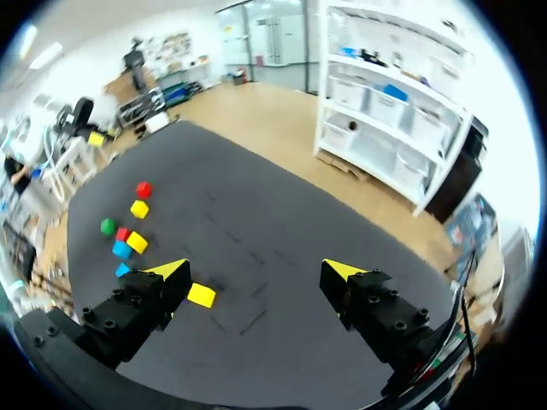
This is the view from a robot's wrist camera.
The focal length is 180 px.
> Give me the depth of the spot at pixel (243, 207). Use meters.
0.383 meters or so.
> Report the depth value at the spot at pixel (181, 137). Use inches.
Around 24.4 inches.
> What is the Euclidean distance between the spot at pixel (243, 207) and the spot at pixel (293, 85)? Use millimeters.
roughly 3882 millimeters
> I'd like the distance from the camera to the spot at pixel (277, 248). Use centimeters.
Close to 31.8 centimeters.
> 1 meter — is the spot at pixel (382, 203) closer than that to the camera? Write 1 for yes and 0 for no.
0
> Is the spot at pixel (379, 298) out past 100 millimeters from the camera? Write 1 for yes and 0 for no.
0
